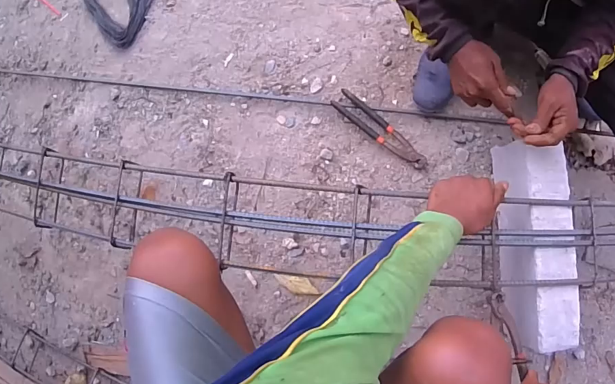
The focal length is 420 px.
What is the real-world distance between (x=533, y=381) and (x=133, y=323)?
52.5 centimetres

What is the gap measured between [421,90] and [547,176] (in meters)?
0.350

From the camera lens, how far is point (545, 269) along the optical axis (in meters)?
0.549

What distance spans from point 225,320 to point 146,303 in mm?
88

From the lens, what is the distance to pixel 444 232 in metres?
0.470

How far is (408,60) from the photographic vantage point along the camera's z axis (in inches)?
33.53

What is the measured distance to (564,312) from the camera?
537 mm

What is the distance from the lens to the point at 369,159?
819 millimetres

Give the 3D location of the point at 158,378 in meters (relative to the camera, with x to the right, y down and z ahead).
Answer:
(-0.177, 0.210, 0.419)

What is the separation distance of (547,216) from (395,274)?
0.338 m

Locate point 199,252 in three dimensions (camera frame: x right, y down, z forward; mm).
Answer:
(-118, 66, 440)

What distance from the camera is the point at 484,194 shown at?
1.783 feet

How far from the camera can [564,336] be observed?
52.5 cm

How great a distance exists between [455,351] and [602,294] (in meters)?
0.577

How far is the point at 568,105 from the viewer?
0.499 meters

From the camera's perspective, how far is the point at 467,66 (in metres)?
0.569

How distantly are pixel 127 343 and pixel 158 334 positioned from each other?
0.072m

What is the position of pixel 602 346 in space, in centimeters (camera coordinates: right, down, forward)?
(57.7, 34.9, 66.5)
